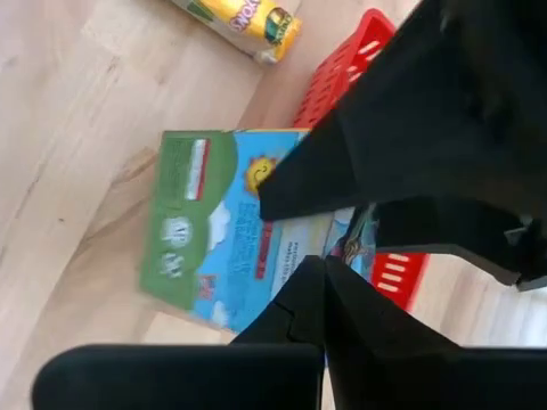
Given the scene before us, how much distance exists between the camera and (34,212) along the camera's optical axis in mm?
179

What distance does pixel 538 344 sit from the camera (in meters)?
0.42

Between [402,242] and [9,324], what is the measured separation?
0.592 ft

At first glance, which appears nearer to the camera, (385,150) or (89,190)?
(385,150)

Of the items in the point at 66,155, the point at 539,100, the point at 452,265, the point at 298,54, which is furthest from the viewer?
the point at 452,265

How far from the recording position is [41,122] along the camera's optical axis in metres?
0.18

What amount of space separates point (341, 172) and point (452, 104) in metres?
0.03

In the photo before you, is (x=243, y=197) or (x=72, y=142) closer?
(x=243, y=197)

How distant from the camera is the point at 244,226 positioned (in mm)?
127

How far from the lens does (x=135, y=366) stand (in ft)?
0.11

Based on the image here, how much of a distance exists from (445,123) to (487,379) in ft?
0.22

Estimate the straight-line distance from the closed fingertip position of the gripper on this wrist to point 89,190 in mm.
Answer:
138

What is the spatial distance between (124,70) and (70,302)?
0.12 metres

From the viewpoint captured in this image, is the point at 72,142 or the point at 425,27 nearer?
the point at 425,27

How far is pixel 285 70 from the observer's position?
24.2 centimetres

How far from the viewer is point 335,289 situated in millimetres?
80

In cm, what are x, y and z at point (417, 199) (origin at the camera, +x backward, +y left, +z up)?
(-13.8, -5.5, 0.2)

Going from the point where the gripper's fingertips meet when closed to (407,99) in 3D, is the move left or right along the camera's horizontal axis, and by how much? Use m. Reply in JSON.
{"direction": "right", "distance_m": 0.019}

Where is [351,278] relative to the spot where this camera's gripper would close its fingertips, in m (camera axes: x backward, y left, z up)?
(0.021, -0.003, 0.002)

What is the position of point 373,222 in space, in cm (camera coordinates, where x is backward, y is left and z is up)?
(-13.3, -3.6, -0.6)

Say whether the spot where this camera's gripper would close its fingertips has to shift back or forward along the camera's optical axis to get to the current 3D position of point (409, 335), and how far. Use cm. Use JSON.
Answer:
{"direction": "back", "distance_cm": 4.8}

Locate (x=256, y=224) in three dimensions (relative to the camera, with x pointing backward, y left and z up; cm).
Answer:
(-12.3, 0.5, -0.7)

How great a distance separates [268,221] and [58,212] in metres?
0.12

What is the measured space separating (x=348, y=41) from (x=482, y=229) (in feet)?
0.44

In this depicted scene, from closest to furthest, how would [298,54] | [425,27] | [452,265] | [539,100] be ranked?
[539,100] < [425,27] < [298,54] < [452,265]

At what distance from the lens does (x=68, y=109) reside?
0.18m

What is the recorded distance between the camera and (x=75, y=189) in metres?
0.19
